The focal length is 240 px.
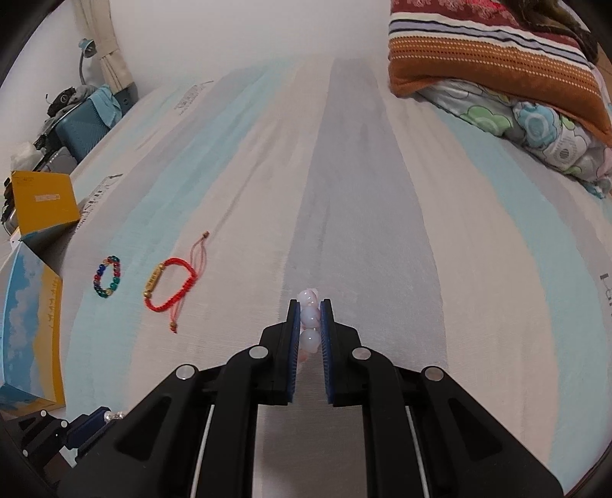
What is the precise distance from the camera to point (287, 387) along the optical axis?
0.067m

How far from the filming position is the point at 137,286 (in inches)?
8.74

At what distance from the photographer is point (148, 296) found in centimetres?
20.7

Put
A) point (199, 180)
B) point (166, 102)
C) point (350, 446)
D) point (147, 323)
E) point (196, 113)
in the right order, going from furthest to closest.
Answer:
point (166, 102), point (196, 113), point (199, 180), point (147, 323), point (350, 446)

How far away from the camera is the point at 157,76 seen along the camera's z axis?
755mm

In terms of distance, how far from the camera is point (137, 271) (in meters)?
0.235

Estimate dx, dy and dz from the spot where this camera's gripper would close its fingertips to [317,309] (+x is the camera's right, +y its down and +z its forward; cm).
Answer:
(0.2, -0.4, -0.1)

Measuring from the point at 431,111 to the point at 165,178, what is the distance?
632mm

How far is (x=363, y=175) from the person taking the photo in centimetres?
30.9

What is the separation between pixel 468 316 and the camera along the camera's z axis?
0.178m

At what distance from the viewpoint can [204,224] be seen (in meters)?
0.273

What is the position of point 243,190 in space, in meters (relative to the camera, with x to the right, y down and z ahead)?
(-0.096, -0.082, 0.309)

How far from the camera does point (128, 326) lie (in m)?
0.191

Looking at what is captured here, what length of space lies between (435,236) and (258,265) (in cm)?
19.2

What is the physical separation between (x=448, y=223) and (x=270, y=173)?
25.1 cm

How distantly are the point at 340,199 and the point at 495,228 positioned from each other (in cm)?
20.8

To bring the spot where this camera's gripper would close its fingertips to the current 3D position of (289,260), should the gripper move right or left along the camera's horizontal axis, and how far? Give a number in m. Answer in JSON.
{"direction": "left", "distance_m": 0.023}

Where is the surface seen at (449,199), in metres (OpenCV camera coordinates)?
(0.184, -0.068, 0.273)

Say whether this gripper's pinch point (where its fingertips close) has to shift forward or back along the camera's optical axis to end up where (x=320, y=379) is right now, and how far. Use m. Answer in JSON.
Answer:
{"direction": "forward", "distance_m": 0.033}

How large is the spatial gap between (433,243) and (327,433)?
0.687ft

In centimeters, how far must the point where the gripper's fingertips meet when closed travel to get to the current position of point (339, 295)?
7.8

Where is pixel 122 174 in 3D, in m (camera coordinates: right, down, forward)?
(-0.469, -0.187, 0.419)

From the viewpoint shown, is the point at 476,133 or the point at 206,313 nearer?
the point at 206,313

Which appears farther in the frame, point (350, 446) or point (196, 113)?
point (196, 113)

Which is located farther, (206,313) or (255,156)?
(255,156)

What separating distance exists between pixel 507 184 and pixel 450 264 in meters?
0.247

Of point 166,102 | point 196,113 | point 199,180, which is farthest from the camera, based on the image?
point 166,102
